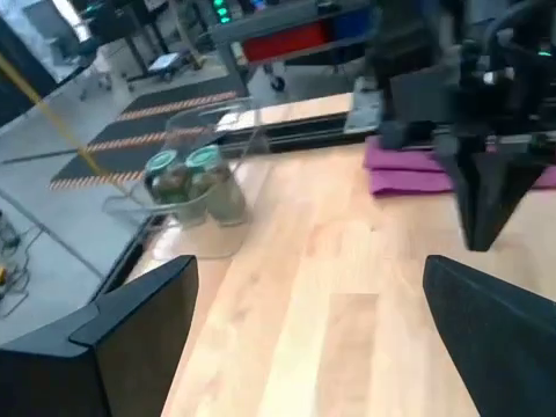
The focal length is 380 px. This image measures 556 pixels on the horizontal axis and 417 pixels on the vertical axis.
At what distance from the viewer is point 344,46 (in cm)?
234.8

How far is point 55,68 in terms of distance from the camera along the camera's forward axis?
5.432m

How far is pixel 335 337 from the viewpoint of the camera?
361 millimetres

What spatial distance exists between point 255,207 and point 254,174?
0.288 ft

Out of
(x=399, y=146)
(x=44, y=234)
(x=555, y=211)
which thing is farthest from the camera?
(x=44, y=234)

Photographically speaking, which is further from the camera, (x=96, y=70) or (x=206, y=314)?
(x=96, y=70)

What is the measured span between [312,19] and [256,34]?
1.110 ft

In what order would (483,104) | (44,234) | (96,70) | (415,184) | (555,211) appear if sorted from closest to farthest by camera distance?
(483,104) < (555,211) < (415,184) < (44,234) < (96,70)

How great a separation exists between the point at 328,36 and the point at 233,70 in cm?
63.8

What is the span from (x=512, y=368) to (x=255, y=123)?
0.695 m

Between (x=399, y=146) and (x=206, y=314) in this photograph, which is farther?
(x=206, y=314)

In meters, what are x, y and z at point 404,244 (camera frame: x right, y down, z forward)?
(0.141, 0.041, 0.418)

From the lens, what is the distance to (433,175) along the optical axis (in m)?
0.479

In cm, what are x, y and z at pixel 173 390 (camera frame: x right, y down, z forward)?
(-10.5, 18.3, 37.1)

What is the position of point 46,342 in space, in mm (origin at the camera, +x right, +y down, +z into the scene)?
(-37, 21, 59)

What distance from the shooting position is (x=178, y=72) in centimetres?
458.3

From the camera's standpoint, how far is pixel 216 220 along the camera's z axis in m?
0.525

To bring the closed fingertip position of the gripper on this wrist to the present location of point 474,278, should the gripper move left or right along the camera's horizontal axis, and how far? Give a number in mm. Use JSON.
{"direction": "right", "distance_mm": 37}

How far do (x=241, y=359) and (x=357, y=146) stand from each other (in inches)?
14.50

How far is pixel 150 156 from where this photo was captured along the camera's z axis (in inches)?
119.56

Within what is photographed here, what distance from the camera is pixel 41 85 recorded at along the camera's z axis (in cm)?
538.6

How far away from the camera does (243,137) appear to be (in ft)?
2.315

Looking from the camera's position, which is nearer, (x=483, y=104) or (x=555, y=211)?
(x=483, y=104)

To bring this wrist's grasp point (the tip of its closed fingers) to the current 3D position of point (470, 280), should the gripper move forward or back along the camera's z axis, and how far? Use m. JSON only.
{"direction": "back", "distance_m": 0.023}

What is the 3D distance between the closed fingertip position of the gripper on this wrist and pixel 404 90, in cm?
17.3

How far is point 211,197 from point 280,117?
11.88 inches

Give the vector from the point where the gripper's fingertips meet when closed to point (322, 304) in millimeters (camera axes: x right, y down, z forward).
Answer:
(37, 80, 285)
